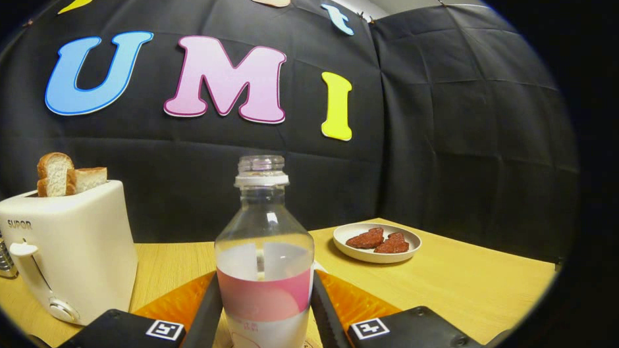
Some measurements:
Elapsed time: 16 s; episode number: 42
The white plate at (376,243) and the point at (179,302): which one is nearer to the camera? point at (179,302)
Camera distance of pixel (174,252), in cm? 31.4
What's the distance between the point at (179,302) and the white plate at (376,243), in cm? 43.3
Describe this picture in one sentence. A gripper is around a clear bottle with a pink and white label at a wooden table, with a white toaster on the left, a plate of reddish-brown food on the right, and colourful letters on a black backdrop.
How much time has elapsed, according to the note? 16 s
For this image, determine the depth of pixel (307,267). Report lengths in cm. 11.0
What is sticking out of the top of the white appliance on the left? Slices of bread
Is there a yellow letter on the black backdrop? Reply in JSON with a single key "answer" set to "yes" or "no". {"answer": "yes"}
